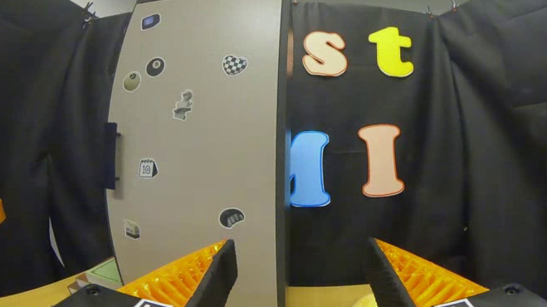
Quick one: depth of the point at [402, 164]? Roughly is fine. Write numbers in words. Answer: ninety-four centimetres
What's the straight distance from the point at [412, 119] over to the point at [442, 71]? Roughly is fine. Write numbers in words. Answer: twenty-nine centimetres
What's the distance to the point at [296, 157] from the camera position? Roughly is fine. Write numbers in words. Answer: ninety-seven centimetres
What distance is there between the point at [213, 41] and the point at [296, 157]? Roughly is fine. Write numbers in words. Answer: fifty-eight centimetres
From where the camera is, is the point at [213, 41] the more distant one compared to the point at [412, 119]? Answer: no
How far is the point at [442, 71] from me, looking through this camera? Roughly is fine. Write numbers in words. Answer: ninety-two centimetres
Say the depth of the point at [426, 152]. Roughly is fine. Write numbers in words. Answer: ninety-one centimetres
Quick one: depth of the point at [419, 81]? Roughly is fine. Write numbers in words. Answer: ninety-seven centimetres
